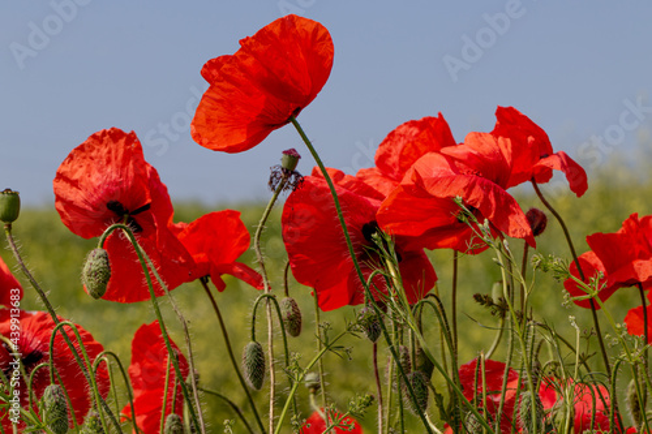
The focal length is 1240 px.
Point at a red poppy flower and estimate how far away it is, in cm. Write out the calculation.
Location: (124, 200)
Edges: (85, 141), (162, 293)
Size in pixels = sqrt((162 - 85)^2 + (293 - 141)^2) = 170 px
True size ≈ 7.7 cm
Distance from the camera = focal length * true size / size in pixels = 1240 * 7.7 / 170 = 56.2 cm
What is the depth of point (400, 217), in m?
0.520
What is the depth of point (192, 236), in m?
0.573
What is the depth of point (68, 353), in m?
0.572
